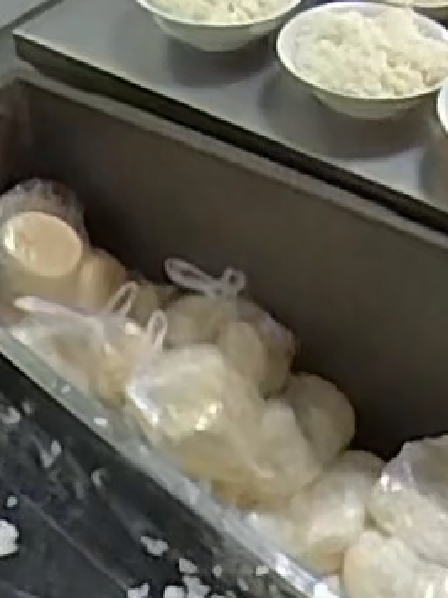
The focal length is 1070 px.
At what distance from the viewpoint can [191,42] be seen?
1.055m

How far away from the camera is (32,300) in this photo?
992 millimetres

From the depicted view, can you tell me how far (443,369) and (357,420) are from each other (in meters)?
0.128

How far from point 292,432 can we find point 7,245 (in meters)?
0.313

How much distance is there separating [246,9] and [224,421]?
0.396 meters

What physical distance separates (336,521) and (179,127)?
38.4 centimetres

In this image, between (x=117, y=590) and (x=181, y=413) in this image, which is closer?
(x=117, y=590)

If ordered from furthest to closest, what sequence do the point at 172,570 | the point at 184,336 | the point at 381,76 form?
1. the point at 184,336
2. the point at 381,76
3. the point at 172,570

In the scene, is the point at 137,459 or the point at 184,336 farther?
the point at 184,336

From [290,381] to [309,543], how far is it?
0.588 ft

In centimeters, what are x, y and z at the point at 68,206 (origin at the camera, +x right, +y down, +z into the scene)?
(-15.1, -9.2, 107.1)

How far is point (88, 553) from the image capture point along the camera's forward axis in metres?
0.673

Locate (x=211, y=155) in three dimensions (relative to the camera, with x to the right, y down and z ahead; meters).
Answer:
(-0.012, -0.131, 0.981)

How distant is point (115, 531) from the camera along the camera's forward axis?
678 millimetres

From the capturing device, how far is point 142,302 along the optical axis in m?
1.046

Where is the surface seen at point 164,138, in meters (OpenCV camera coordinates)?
(-0.055, -0.149, 0.999)

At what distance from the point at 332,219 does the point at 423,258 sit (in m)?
0.088

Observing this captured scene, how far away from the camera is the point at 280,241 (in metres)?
0.983

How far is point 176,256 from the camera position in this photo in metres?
1.101

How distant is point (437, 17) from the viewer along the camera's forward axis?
3.402ft

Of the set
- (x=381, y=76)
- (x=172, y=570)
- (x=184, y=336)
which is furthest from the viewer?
(x=184, y=336)

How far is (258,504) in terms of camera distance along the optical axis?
100.1cm

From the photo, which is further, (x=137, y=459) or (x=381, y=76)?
(x=381, y=76)
